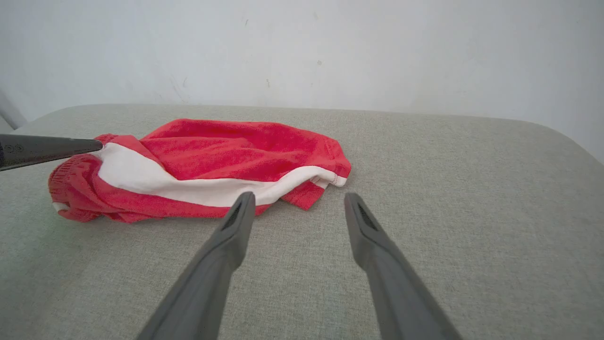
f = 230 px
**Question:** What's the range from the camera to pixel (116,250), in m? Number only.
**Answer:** 0.207

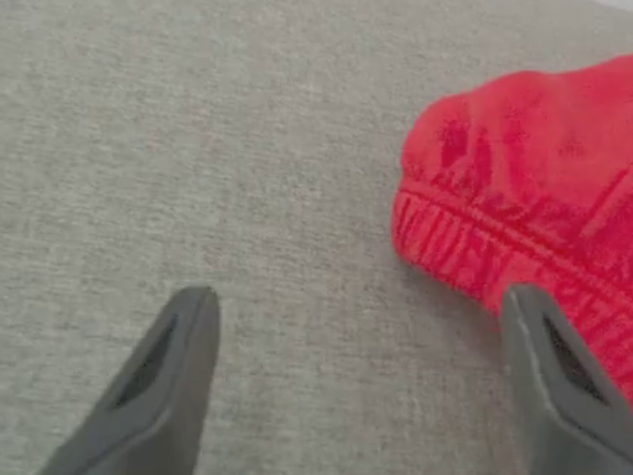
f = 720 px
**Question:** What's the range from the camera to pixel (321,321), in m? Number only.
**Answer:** 0.161

